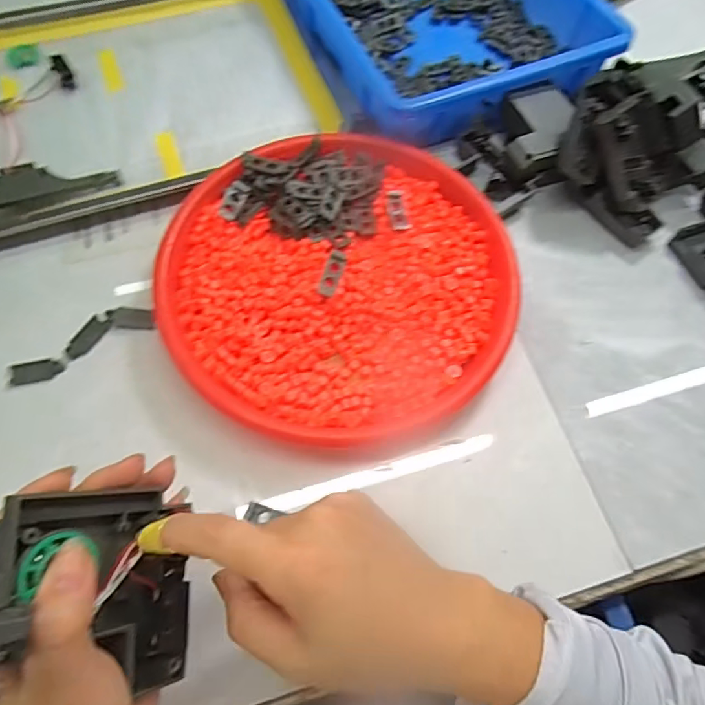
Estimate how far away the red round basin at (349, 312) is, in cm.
36.7
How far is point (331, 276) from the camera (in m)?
0.356
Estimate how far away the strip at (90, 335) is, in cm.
35.6
